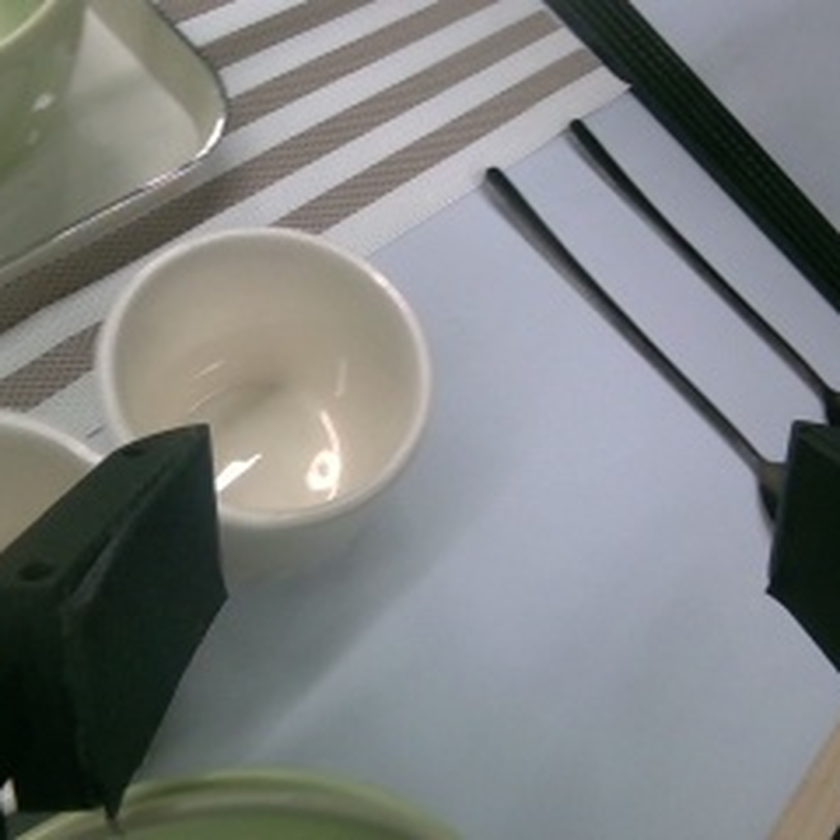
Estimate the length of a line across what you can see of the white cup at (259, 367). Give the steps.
True span ≈ 6.2 cm
Opposite edges: (167, 250), (368, 505)
Span in the image = √((368 - 167)² + (505 - 250)²) = 325 px
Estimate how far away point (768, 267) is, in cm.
28.2
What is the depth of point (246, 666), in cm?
18.5
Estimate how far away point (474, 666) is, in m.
0.199
